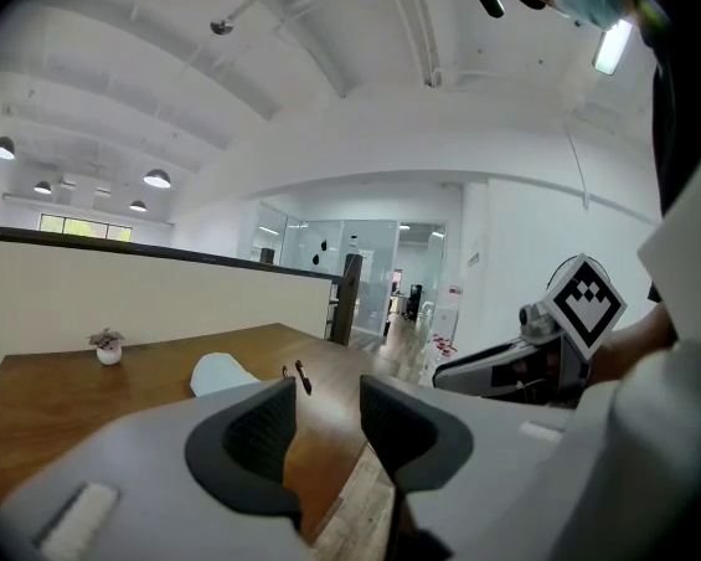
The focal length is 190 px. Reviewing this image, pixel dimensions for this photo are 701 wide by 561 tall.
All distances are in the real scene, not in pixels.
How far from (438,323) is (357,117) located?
9.719 feet

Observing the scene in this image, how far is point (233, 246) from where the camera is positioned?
2905mm

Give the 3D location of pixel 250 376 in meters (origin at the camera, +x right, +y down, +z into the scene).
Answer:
(-0.206, 0.200, 0.328)

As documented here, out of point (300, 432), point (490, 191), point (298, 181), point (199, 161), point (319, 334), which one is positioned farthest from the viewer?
point (199, 161)

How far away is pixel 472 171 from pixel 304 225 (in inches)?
146.95

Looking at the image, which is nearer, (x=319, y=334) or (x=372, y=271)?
(x=319, y=334)

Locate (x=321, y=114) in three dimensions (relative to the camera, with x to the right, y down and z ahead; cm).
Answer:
(-36.9, -242.8, 221.4)

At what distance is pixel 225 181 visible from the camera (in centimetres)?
294.1

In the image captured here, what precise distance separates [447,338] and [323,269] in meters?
2.856

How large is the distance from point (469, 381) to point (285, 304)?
89.4 centimetres

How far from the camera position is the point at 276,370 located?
0.443 m

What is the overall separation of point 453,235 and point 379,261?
4.857 ft

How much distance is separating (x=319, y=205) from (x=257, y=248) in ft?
5.686

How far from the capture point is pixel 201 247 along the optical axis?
10.751 feet

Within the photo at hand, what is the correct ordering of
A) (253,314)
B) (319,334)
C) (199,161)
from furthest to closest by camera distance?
(199,161) > (319,334) > (253,314)

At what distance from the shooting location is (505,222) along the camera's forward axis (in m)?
1.383

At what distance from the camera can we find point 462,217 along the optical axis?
117.57 inches

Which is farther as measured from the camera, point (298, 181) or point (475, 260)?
point (298, 181)

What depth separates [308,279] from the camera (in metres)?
1.081

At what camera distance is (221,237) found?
3.048m

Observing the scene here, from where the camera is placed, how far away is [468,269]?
7.189 feet

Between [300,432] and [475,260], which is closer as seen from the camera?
[300,432]

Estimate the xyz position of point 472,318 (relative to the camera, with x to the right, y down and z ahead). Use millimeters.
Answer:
(1225, 369, 1703)
